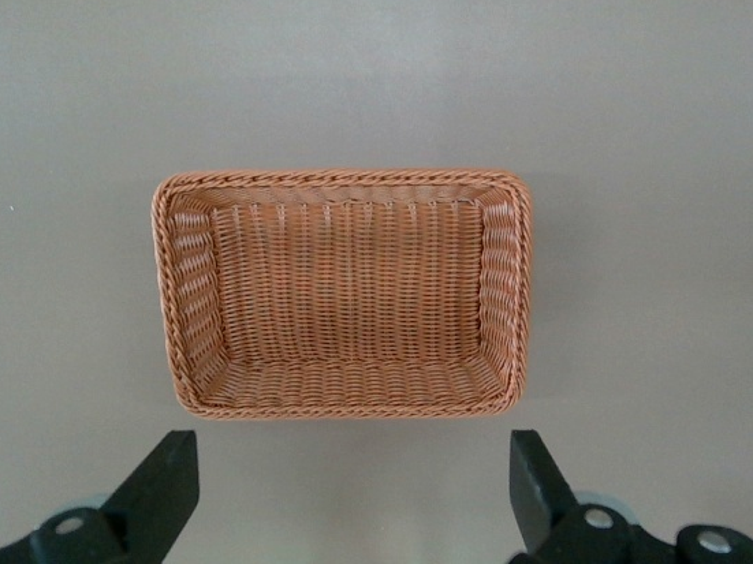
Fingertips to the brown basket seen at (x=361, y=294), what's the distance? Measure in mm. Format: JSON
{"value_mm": 388}
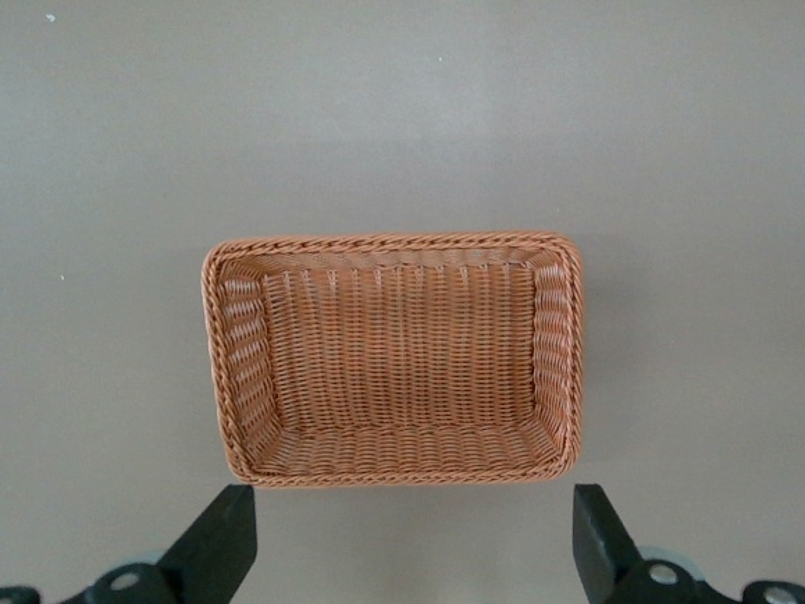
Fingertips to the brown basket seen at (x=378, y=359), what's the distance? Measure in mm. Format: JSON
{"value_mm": 398}
